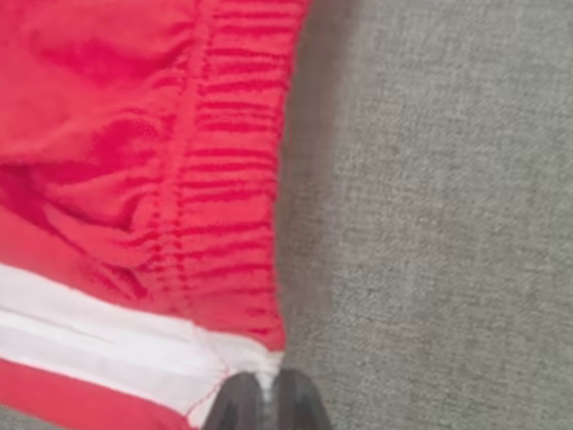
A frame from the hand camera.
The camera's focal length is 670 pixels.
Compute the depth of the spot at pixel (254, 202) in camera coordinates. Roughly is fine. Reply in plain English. Roughly 12 centimeters.
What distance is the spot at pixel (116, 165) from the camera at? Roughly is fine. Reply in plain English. Maybe 14 centimeters.
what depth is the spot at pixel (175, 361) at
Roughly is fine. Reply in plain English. Its depth is about 13 centimeters.
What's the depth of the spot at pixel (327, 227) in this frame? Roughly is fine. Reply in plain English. The spot at pixel (327, 227) sits about 14 centimeters away.
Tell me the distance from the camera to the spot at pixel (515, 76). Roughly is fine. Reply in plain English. Depth: 14 centimeters.
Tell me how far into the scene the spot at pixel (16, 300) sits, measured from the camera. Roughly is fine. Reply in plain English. 14 centimeters from the camera.
